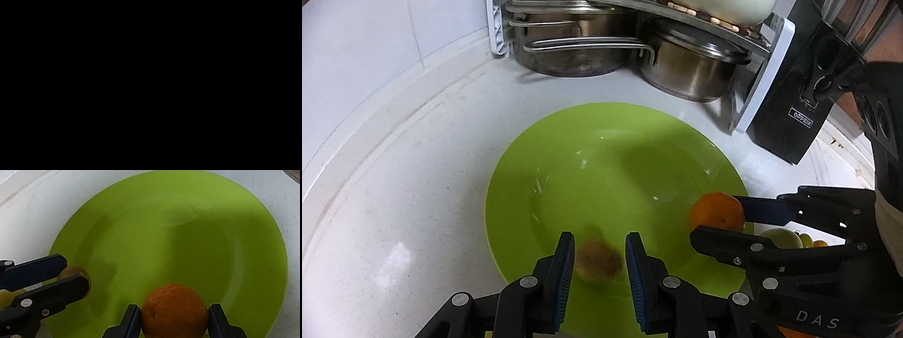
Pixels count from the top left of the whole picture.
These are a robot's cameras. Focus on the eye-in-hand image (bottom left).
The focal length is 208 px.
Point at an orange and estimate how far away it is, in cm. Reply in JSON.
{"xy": [175, 317], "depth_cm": 10.1}
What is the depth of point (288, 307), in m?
0.142
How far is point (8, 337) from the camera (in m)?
0.068
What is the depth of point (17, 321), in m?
0.078
